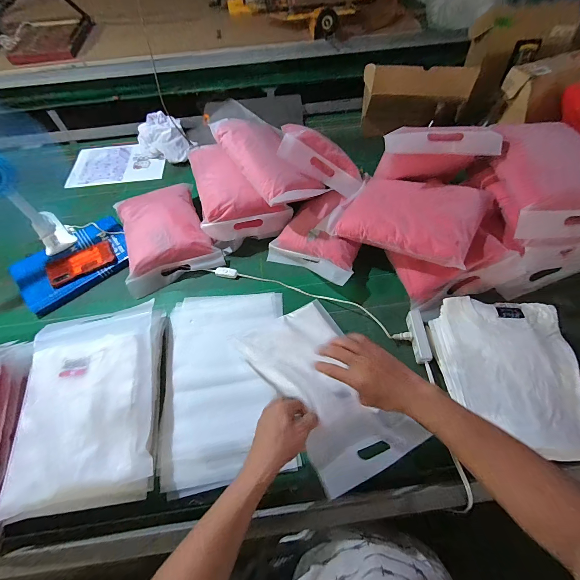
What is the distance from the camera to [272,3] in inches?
66.86

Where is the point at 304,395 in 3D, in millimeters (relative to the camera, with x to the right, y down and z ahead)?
(25, 181, 505)

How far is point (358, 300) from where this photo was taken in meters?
0.722

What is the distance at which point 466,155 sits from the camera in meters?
0.645

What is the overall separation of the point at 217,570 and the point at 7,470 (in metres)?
0.438

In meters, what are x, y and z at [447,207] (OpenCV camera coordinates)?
(0.331, -0.173, 0.618)

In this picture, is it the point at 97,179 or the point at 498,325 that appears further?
the point at 97,179

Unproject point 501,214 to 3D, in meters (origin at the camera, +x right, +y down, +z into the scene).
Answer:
(0.481, -0.173, 0.669)

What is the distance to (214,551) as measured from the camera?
33.5 cm

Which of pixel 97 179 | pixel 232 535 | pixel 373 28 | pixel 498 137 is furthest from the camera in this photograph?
pixel 373 28

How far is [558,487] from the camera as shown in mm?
325

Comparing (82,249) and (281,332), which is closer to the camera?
(281,332)

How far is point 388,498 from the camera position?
1.712ft

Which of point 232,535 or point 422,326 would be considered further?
point 422,326

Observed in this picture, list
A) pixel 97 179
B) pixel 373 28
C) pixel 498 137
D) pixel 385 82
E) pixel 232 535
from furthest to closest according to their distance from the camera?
pixel 373 28 → pixel 97 179 → pixel 385 82 → pixel 498 137 → pixel 232 535

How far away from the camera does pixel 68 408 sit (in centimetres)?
53.5

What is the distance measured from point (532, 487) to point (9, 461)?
0.781 meters

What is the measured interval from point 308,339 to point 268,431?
0.821ft

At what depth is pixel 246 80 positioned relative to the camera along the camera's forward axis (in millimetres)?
1637

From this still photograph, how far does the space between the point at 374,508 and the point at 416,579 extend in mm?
146

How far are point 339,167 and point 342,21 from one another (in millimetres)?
1312

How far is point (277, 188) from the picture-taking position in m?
0.701

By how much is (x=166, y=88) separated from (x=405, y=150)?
63.64 inches
